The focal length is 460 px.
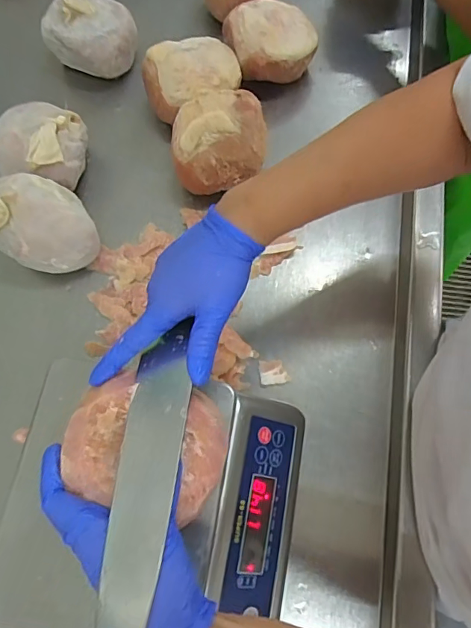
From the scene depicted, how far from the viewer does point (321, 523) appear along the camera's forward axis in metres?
0.672

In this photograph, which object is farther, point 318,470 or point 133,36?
point 133,36

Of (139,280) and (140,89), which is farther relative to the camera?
(140,89)

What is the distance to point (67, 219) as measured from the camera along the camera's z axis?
547 millimetres

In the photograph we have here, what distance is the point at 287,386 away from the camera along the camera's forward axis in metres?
0.542

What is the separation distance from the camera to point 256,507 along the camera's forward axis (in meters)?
0.461

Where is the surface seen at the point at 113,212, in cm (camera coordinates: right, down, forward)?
(-17.6, -14.7, 65.2)

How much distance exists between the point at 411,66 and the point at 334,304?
41.8 centimetres

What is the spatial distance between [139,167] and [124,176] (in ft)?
0.089

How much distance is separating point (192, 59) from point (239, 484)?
1.806 ft

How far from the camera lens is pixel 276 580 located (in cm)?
45.4

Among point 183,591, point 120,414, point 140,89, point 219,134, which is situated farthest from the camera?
point 140,89

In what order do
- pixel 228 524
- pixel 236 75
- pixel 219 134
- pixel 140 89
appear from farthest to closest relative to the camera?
pixel 140 89
pixel 236 75
pixel 219 134
pixel 228 524

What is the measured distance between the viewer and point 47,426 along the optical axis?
1.444 ft

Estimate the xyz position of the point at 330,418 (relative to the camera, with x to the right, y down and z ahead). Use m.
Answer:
(0.108, 0.117, 0.526)

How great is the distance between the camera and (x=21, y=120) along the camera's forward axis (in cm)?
58.1

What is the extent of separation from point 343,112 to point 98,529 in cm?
63.5

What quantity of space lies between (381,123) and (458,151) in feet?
0.225

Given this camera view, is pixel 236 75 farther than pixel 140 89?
No

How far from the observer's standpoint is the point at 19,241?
0.544 m

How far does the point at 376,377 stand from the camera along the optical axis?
20.66 inches

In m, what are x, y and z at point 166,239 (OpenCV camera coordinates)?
(-0.094, -0.102, 0.617)

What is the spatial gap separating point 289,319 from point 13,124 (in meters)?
0.435
